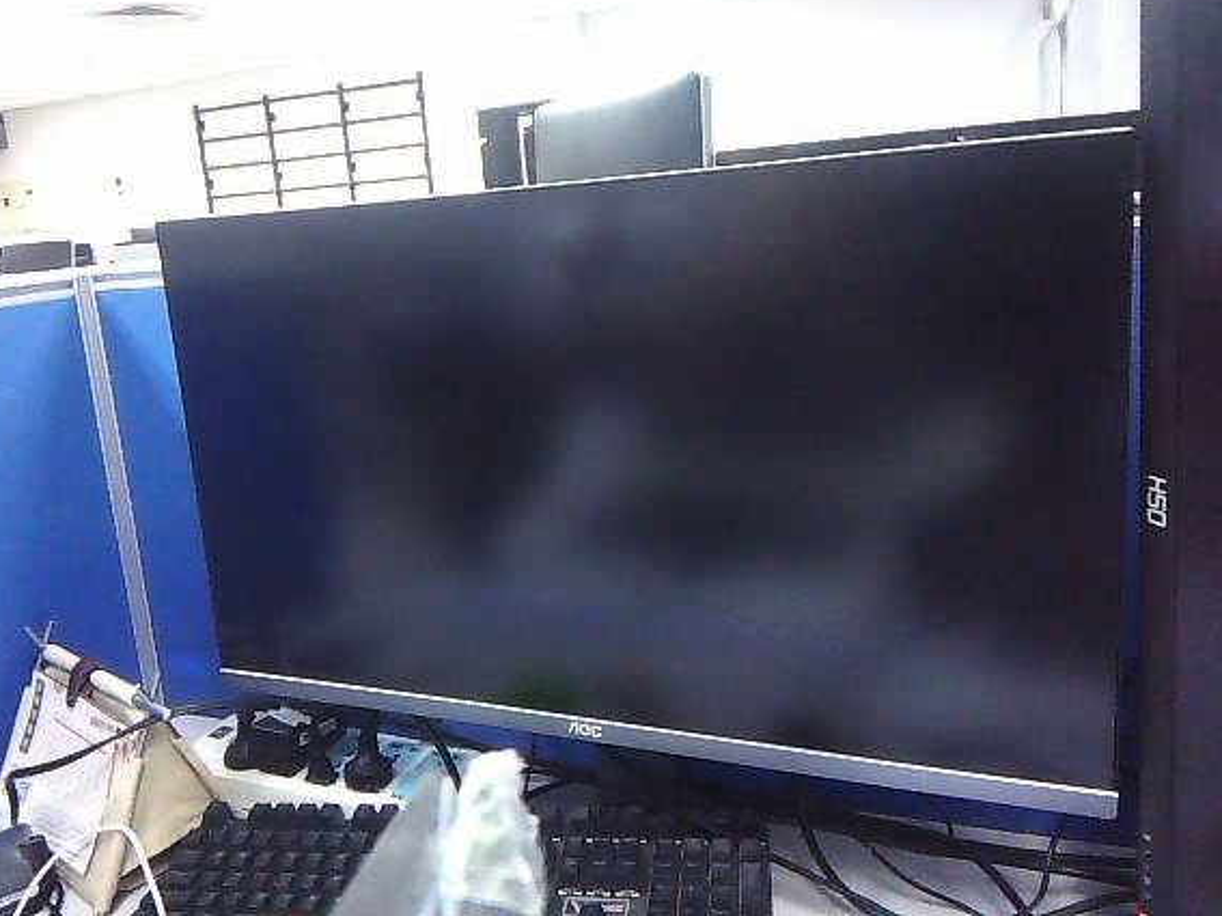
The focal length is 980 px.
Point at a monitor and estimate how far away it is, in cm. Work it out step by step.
Location: (727, 464)
Opposite edges: (195, 468), (1131, 473)
Span in the image = √((1131 - 195)² + (473 - 468)²) = 936 px
Real span ≈ 61.0 cm
Depth = focal length · real span / span in the image = 980 · 61.0 / 936 = 63.9 cm
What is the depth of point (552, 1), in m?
6.086
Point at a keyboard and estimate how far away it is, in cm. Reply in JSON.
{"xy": [276, 861], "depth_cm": 70.3}
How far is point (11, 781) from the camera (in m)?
0.757
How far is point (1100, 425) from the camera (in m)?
0.503
